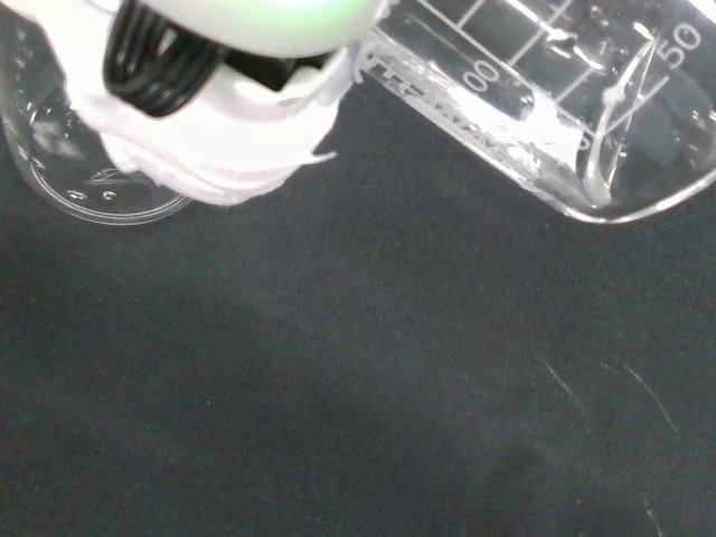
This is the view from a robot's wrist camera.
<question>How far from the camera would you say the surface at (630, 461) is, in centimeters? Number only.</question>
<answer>25.4</answer>
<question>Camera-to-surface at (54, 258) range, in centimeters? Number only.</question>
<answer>20.6</answer>
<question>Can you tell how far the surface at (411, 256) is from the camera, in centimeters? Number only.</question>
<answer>25.2</answer>
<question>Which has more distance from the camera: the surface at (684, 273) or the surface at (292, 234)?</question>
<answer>surface at (684, 273)</answer>
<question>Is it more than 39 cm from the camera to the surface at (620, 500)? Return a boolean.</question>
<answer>False</answer>
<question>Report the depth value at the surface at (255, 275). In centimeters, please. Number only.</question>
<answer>22.7</answer>
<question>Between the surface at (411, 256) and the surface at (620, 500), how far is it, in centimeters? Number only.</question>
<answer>11.4</answer>
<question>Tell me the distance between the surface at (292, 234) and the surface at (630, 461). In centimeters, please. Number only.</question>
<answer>14.9</answer>
